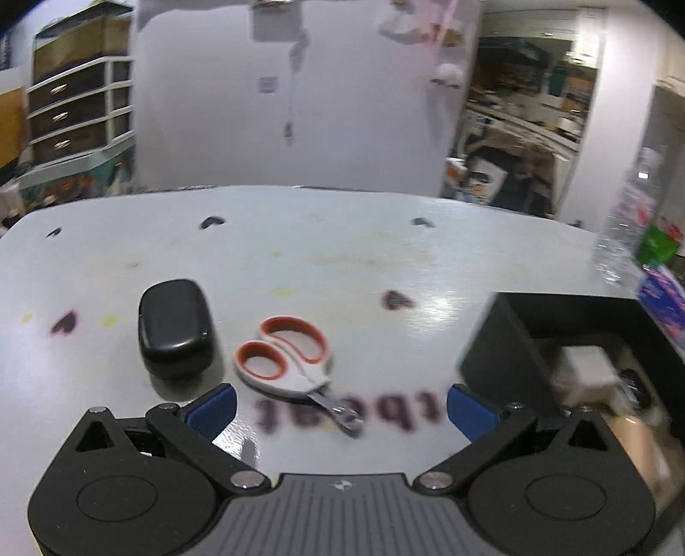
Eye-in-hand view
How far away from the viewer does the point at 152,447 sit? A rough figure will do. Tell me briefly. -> Somewhere near 8 cm.
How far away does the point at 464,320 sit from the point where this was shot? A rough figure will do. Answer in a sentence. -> It's about 26 cm away.
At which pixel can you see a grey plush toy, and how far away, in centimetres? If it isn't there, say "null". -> null
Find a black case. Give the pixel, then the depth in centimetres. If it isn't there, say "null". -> 175,326, 17 cm
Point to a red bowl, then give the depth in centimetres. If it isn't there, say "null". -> null
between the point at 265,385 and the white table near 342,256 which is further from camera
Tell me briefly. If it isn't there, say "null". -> The white table near 342,256.
